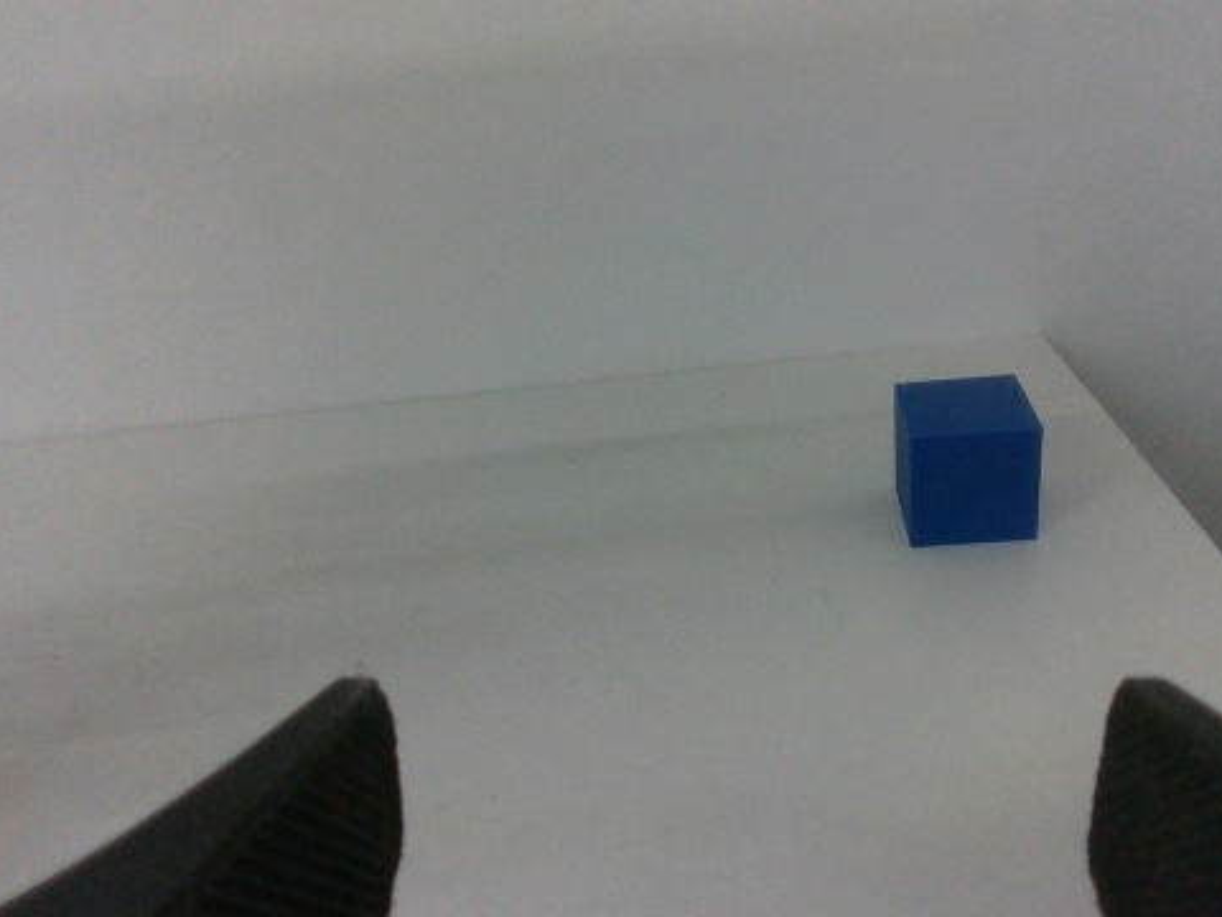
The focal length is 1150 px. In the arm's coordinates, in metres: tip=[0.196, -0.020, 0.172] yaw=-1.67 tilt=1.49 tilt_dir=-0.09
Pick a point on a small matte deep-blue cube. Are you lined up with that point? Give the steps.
Small matte deep-blue cube: at (966, 419)
Spot straight below the gripper: below the picture
Gap right in the picture ~ 0.092 m
Gap up in the picture ~ 0.322 m
Picture right, in the arm's axes = (cos(yaw), sin(yaw)) = (cos(-1.67), sin(-1.67)) = (-0.099, -0.995)
Picture up, in the arm's axes = (-sin(yaw), cos(yaw)) = (0.995, -0.099)
Move = gap right * picture right + gap up * picture up = 0.092 * (-0.099, -0.995) + 0.322 * (0.995, -0.099) = (0.311, -0.123) m
New position = tip + move = (0.196, -0.020) + (0.311, -0.123) = (0.507, -0.143) m
Length of the move = sqrt(0.311**2 + (-0.123)**2) = 0.334 m
Lined up (within 0.02 m)? 0.334 >= 0.02, so no
